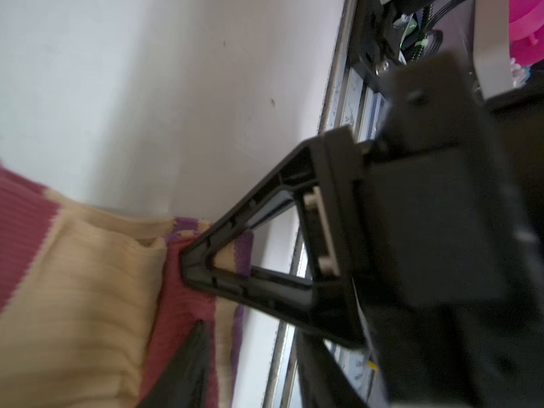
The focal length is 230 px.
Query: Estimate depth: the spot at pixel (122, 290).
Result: 4 in
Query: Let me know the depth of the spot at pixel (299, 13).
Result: 7 in
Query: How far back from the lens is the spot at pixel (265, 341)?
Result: 6 in
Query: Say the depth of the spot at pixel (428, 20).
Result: 11 in
